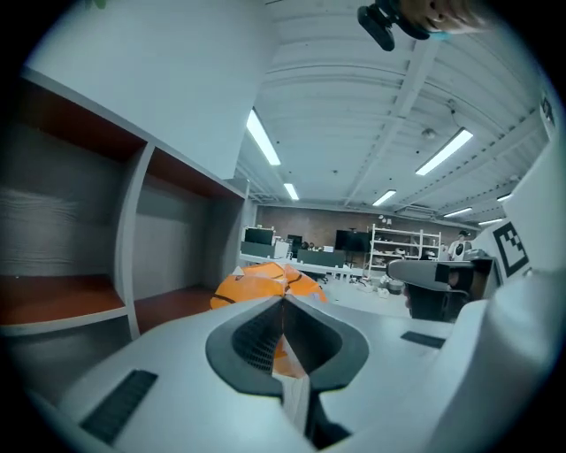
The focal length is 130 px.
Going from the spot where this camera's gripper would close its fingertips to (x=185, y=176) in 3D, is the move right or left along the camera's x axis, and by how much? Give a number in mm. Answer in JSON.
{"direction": "left", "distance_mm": 197}

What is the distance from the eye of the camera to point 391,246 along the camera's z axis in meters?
4.13

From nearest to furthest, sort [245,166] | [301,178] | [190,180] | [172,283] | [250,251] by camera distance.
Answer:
[190,180], [172,283], [250,251], [245,166], [301,178]

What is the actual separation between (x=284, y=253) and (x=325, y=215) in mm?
3020

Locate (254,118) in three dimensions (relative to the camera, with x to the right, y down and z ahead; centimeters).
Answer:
(-34.1, -128.3, 128.7)

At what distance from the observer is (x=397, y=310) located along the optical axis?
6.711ft

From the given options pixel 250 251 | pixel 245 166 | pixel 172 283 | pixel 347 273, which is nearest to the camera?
pixel 172 283

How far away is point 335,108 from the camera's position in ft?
4.61

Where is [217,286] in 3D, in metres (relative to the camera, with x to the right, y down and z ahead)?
(-0.191, 0.172, 0.350)

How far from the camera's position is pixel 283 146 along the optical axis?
241.1 centimetres

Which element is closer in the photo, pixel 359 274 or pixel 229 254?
pixel 229 254

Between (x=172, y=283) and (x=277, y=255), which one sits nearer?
(x=172, y=283)

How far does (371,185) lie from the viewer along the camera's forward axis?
3342mm

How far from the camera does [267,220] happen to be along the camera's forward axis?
5.41 m

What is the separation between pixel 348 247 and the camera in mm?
4656

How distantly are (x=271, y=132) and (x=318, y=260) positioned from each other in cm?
241.1

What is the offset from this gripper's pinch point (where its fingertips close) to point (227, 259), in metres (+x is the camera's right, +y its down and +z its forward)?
(-0.163, 0.036, 0.241)

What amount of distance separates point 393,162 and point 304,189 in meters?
2.77

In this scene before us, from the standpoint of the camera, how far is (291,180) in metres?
3.91

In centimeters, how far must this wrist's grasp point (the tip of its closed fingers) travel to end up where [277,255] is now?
250.0

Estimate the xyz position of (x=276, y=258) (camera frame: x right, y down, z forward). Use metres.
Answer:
(-0.132, 0.585, 2.453)

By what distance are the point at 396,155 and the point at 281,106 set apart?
2.28m

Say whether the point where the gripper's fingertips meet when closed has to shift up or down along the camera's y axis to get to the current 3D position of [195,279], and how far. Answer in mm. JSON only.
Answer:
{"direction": "down", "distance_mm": 101}

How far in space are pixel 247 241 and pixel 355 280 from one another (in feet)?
12.10

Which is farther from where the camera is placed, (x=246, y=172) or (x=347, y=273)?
(x=246, y=172)

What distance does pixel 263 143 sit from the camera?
1772 millimetres

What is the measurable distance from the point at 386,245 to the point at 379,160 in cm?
334.1
